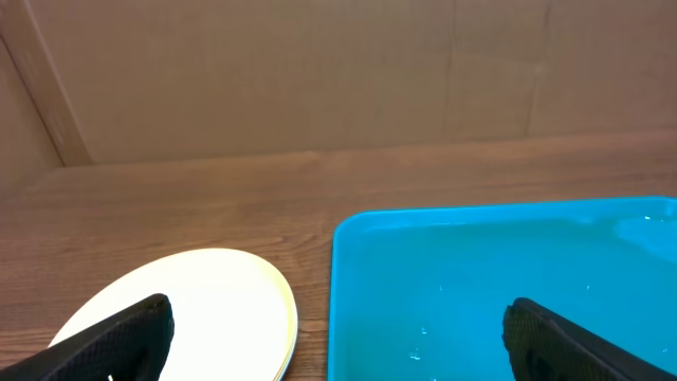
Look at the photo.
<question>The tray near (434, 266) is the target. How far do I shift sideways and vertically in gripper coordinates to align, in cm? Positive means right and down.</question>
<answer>[+9.4, +14.5]</answer>
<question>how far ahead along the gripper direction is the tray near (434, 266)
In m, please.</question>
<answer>0.204</answer>
